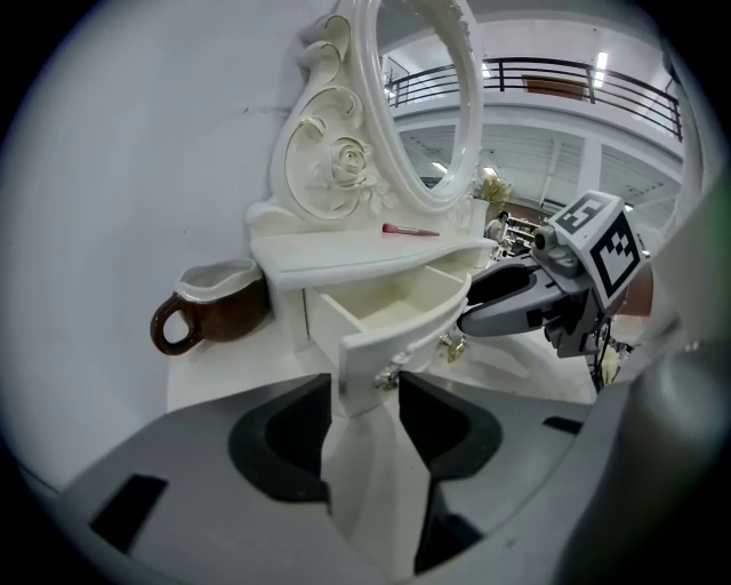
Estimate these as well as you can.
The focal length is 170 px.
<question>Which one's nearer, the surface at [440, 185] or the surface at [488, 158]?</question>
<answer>the surface at [440, 185]</answer>
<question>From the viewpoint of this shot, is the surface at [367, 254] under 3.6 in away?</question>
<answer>no</answer>
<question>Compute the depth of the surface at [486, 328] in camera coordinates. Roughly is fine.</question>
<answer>5 in</answer>
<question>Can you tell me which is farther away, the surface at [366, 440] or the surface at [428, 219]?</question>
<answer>the surface at [428, 219]</answer>
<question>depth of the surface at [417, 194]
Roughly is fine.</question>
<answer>12 in</answer>
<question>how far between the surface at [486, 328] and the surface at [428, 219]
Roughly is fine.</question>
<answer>13 in</answer>
